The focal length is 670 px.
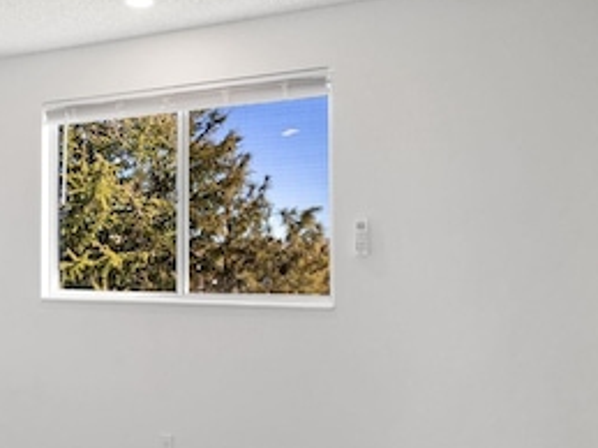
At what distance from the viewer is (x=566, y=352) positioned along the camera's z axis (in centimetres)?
288

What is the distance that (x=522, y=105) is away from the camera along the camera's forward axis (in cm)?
298

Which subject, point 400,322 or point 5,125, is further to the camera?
point 5,125

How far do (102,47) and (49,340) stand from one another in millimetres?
1606

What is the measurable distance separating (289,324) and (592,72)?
1553mm

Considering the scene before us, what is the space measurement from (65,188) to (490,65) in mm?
2207

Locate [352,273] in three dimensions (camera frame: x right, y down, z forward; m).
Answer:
(0.21, 0.23, 3.09)

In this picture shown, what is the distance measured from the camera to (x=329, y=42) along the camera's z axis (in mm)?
3189

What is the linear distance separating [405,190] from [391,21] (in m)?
0.74

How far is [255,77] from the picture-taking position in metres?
3.27

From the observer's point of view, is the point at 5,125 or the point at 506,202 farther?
the point at 5,125

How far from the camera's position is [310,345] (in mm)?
3108

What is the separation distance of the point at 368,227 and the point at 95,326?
1.48 m

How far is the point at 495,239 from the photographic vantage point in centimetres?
297

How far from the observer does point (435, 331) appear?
3.00m

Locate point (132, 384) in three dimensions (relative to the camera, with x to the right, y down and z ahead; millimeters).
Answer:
(-863, 834, 3311)

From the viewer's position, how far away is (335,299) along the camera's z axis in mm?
3093

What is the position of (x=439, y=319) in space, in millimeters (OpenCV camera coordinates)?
(562, 416, 2996)

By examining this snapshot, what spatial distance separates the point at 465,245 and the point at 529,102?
2.01 feet

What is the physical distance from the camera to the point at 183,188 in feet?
11.3
